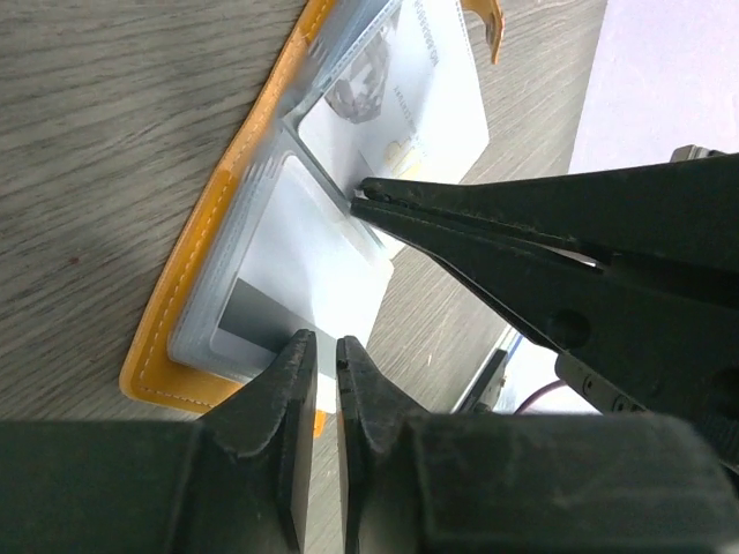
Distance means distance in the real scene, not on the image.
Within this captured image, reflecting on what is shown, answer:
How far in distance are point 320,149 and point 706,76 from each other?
0.507m

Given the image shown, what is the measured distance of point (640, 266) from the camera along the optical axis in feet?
0.330

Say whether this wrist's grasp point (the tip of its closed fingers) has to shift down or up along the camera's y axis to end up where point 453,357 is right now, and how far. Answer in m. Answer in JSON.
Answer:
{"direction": "down", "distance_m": 0.040}

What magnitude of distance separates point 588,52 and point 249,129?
0.451m

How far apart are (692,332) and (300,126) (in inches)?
3.72

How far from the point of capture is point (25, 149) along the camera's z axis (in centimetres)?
8.0

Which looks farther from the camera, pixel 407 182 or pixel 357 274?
pixel 357 274

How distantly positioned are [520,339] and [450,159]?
372mm

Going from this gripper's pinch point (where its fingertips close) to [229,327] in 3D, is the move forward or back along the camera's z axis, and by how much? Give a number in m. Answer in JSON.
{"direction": "back", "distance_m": 0.026}

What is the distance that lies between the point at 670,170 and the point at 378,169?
8.6 cm

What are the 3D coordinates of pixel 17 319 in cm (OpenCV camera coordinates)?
(-6.5, 0.8, 8.7)

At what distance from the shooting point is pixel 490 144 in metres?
0.299

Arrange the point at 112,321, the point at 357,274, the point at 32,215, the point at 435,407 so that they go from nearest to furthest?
the point at 32,215 < the point at 112,321 < the point at 357,274 < the point at 435,407

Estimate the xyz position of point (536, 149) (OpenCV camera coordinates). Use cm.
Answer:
(13.1, -10.1, 40.6)

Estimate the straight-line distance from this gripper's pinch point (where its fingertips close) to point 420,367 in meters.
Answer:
0.172

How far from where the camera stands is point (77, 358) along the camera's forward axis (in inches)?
3.93

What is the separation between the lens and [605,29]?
0.504 metres

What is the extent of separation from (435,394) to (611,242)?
273mm

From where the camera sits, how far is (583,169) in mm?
579

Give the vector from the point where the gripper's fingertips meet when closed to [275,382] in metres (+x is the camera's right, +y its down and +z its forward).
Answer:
(-0.004, 0.002, -0.051)

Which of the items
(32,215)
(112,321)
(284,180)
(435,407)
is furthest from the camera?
(435,407)

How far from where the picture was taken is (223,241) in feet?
0.392

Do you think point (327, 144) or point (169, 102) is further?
point (327, 144)

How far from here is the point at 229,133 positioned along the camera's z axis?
11.9 cm

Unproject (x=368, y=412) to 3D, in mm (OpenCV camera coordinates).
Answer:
(0, 23, 83)

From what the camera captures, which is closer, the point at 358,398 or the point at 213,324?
the point at 358,398

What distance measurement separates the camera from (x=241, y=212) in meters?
0.121
